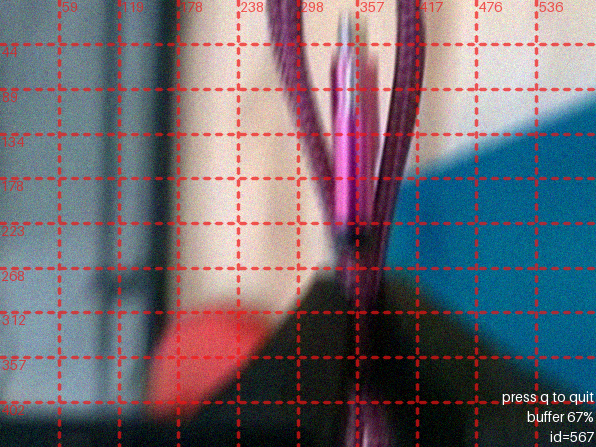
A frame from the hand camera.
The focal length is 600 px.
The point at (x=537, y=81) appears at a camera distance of 290 mm.
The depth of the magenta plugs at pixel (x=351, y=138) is 94 mm.
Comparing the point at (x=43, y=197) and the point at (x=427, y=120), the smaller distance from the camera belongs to the point at (x=427, y=120).
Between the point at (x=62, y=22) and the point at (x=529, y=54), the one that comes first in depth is the point at (x=529, y=54).
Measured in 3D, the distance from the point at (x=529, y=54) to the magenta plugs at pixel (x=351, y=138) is 237 mm.
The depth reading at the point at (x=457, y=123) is 318 mm.
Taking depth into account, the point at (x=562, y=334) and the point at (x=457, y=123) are 120 mm apart.
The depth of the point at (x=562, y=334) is 289 mm.
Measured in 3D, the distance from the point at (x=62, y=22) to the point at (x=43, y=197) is 616 mm.
